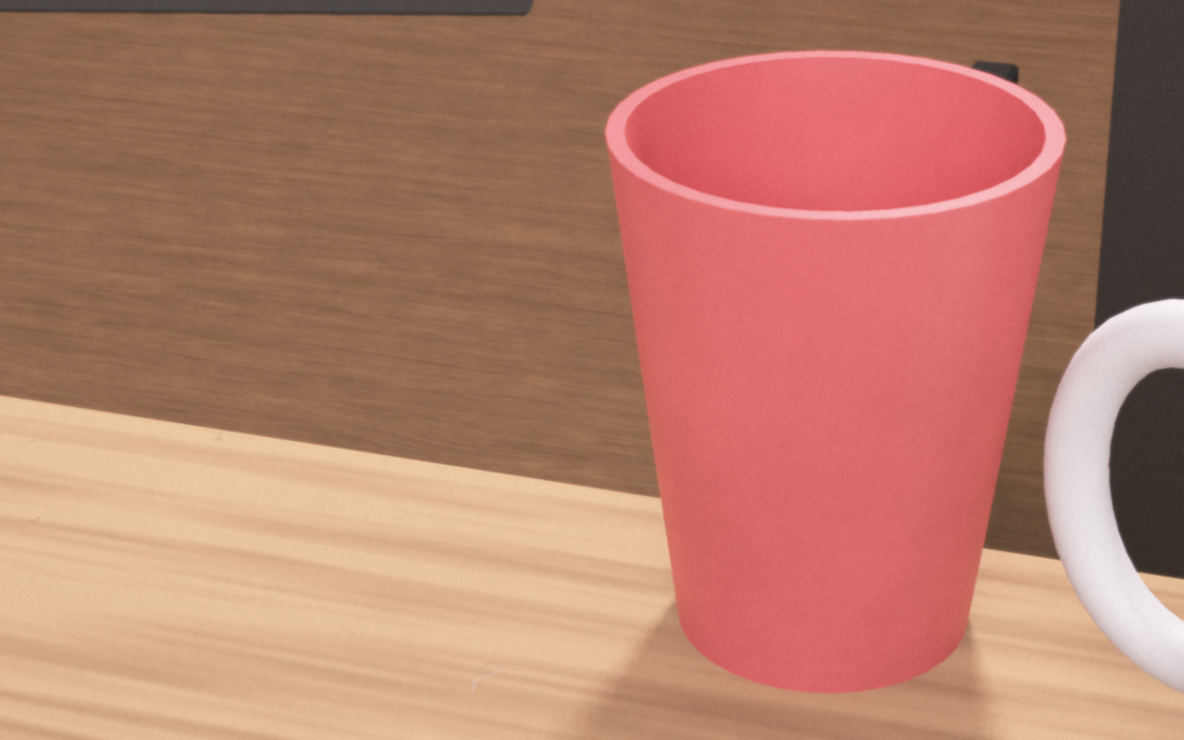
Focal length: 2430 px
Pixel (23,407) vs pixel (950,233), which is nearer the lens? pixel (950,233)
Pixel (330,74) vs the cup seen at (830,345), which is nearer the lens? cup seen at (830,345)
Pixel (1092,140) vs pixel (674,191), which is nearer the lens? pixel (674,191)
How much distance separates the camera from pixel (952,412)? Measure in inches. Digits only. 15.1
